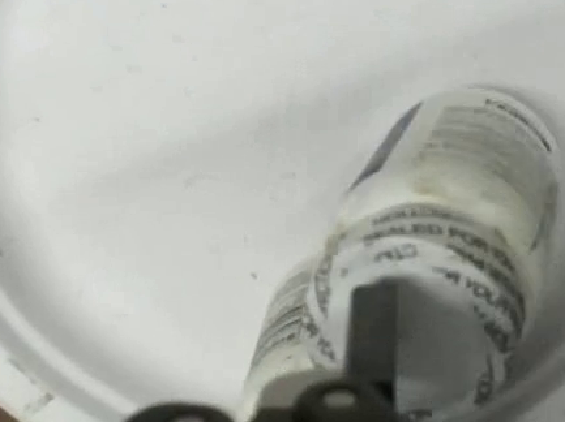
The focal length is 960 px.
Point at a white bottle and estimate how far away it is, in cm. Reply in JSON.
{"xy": [450, 205], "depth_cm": 16.8}
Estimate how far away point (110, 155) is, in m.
0.251
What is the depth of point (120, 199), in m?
0.255
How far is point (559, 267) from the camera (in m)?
0.255
